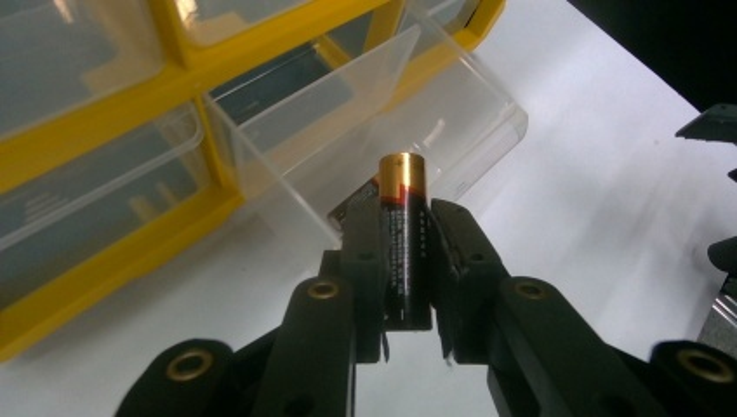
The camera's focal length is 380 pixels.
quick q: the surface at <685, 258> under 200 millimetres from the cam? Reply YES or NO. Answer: NO
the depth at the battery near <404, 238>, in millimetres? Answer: 89 millimetres
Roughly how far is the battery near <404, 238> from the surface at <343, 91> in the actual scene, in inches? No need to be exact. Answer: 5 inches
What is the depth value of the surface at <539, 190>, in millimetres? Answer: 298 millimetres
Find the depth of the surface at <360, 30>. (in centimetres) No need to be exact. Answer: 23 centimetres
